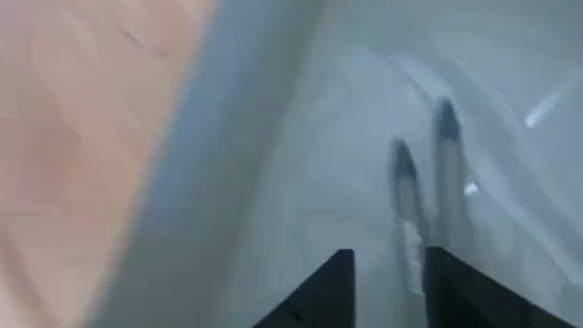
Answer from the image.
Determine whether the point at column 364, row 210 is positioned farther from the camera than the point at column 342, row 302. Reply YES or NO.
YES

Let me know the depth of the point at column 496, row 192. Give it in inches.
Around 5.2 in

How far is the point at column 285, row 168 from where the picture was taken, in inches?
Around 6.1 in

